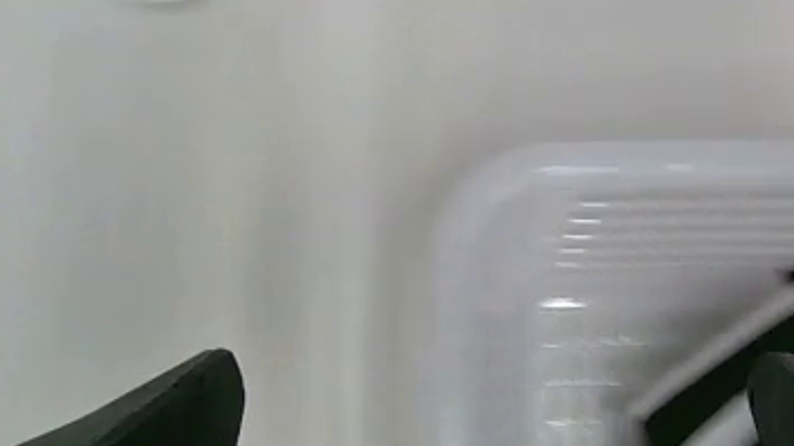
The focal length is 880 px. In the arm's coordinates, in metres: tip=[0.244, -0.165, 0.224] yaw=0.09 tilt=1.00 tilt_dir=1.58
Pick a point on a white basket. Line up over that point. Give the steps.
White basket: pixel (588, 261)
Going straight down, the gripper lands at: (459, 384)
Gap right in the image: about 0.051 m
Gap up in the image: about 0.047 m
Image right, in the arm's axes = (cos(yaw), sin(yaw)) = (cos(0.09), sin(0.09)) = (0.996, 0.090)
Image up, in the arm's axes = (-sin(yaw), cos(yaw)) = (-0.090, 0.996)
Move = gap right * image right + gap up * image up = 0.051 * (0.996, 0.090) + 0.047 * (-0.090, 0.996) = (0.047, 0.051) m
Goal = tip + move = (0.244, -0.165) + (0.047, 0.051) = (0.291, -0.114) m
Length of the move = sqrt(0.047^2 + 0.051^2) = 0.069 m
Lined up to begin with (within 0.02 m)? 0.069 >= 0.02, so no
